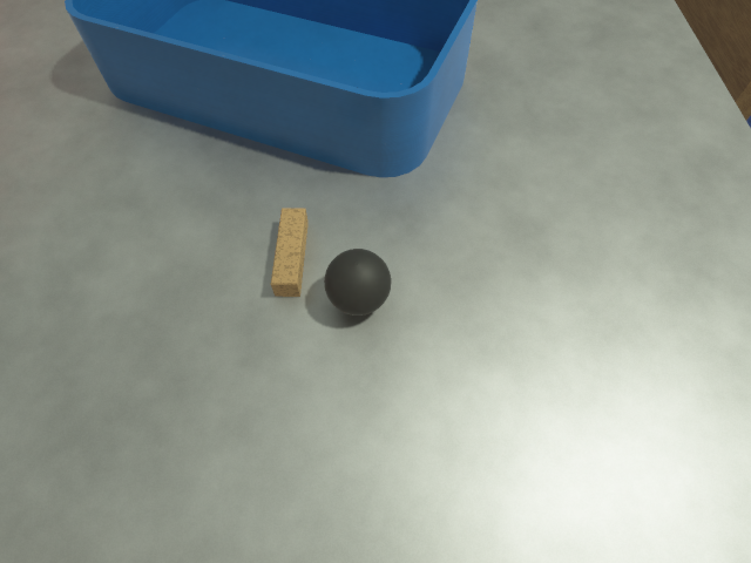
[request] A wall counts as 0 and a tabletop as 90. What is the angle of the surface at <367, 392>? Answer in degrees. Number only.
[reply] 90
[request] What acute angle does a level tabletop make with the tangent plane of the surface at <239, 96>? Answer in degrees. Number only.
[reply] 90
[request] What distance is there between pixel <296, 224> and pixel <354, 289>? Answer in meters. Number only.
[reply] 0.080
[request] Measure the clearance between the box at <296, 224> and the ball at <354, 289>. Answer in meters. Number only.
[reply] 0.019
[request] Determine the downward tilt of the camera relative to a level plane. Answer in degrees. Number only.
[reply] 59
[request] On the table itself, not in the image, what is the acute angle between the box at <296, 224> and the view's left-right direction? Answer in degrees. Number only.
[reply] 89
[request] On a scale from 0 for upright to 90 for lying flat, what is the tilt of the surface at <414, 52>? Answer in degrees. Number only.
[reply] 89
